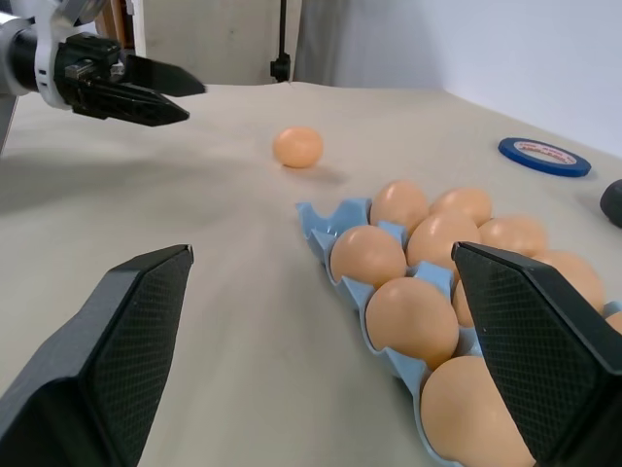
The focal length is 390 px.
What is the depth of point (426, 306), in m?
0.17
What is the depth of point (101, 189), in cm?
31.2
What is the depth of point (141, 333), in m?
0.07
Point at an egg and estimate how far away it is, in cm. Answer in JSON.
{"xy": [411, 320], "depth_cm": 17.0}
